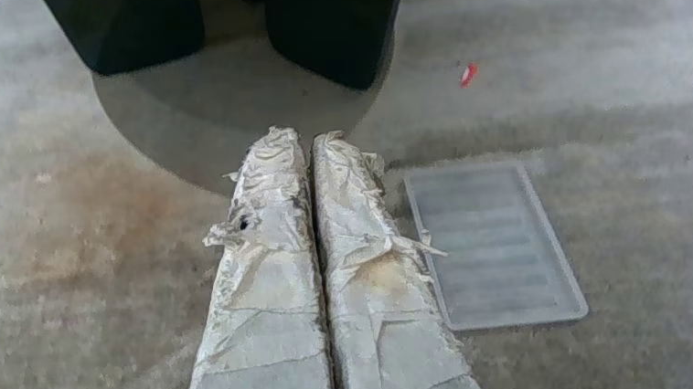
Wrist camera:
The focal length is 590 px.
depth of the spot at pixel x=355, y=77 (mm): 1079
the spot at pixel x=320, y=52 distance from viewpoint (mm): 1087
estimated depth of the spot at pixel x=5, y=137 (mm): 1026
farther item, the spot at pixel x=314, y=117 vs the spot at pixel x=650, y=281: spot at pixel x=314, y=117
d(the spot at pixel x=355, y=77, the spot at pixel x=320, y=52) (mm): 80
